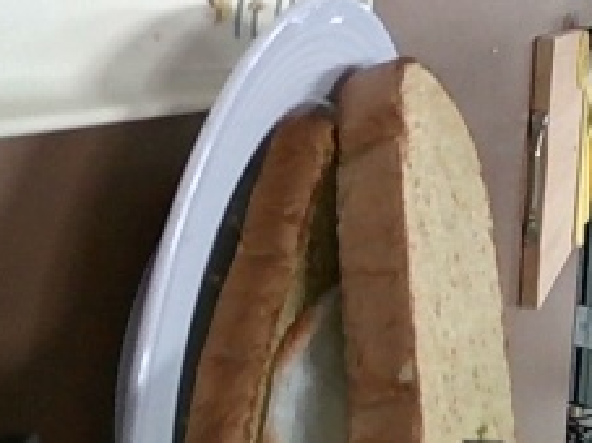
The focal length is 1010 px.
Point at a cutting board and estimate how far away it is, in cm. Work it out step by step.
Location: (562, 66)
Endpoints: (551, 286), (564, 31)
Size in the image = sqrt((564 - 551)**2 + (286 - 31)**2) = 255 px
True size ~ 24.2 cm
Depth = focal length * true size / size in the image = 1010 * 24.2 / 255 = 95.9 cm
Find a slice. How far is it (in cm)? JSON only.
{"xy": [418, 254], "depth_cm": 26.8}
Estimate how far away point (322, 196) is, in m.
0.28
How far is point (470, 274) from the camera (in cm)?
31.5
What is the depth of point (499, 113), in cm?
71.7
